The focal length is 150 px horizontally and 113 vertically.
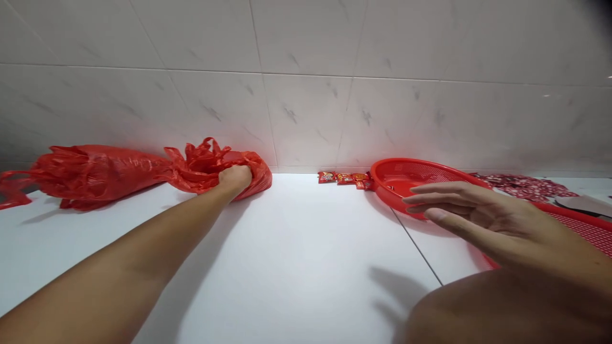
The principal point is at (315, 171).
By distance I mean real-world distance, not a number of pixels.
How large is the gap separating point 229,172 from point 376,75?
53.7 centimetres

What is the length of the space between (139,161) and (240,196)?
411 millimetres

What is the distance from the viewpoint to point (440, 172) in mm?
632

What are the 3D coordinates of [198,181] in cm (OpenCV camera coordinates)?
(-31.6, 3.5, 40.7)

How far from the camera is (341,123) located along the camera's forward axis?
0.517 metres

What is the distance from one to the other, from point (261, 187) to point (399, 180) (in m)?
0.577

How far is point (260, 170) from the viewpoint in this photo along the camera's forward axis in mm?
454

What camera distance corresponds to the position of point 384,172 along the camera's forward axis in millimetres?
641

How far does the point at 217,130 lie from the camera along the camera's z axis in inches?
20.48

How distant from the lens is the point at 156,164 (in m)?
0.553

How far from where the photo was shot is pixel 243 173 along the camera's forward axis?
0.421m

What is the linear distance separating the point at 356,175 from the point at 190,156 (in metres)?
0.582

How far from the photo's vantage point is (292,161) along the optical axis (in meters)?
0.624

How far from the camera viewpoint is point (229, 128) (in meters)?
0.516

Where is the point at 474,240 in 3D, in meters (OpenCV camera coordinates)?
(0.141, 0.080, 0.133)

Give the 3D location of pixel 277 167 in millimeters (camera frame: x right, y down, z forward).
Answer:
(-163, -25, 647)
